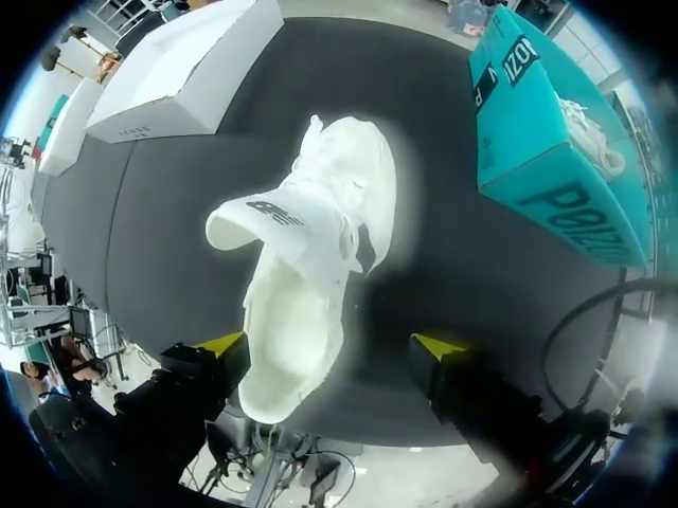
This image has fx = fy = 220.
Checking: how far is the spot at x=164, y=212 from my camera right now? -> approx. 26.1 centimeters
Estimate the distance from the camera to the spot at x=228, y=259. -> approx. 25.3 centimeters
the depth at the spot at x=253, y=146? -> approx. 24.8 centimeters
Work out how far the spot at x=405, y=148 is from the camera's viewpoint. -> approx. 23.5 centimeters
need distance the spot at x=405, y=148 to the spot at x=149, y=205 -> approx. 38.3 centimeters
